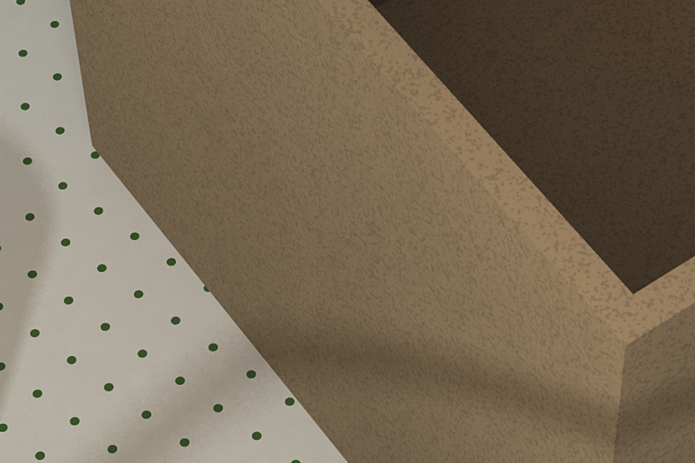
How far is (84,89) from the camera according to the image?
94.5cm

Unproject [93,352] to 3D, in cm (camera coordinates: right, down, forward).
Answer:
(-7.9, 3.8, 92.7)

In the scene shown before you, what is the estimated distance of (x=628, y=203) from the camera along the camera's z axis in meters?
0.951

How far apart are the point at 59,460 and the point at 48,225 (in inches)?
3.39

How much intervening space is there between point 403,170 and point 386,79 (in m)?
0.031

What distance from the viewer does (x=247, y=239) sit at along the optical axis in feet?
2.873

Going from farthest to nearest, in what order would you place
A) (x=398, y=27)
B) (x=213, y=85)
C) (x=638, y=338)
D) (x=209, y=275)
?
(x=398, y=27) → (x=209, y=275) → (x=213, y=85) → (x=638, y=338)

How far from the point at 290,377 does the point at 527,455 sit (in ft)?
0.533

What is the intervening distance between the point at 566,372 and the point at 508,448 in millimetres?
68

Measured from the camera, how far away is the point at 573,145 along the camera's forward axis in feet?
3.163

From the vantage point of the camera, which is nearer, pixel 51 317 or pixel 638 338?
pixel 638 338

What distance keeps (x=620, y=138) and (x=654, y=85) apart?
0.97 inches

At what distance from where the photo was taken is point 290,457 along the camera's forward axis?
905 millimetres

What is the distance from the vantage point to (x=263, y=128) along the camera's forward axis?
0.810 metres

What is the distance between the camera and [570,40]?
98.8cm

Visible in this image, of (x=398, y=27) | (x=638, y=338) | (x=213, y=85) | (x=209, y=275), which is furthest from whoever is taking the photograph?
(x=398, y=27)

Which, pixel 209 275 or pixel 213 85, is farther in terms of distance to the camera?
pixel 209 275

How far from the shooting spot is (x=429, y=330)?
777 millimetres

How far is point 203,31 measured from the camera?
812 millimetres

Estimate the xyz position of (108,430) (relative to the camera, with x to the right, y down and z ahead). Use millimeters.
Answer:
(-73, 61, 912)

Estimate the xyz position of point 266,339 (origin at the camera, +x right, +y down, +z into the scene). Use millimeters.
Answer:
(-25, 33, 912)

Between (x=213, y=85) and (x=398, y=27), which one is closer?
(x=213, y=85)

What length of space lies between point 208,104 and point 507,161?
166 mm
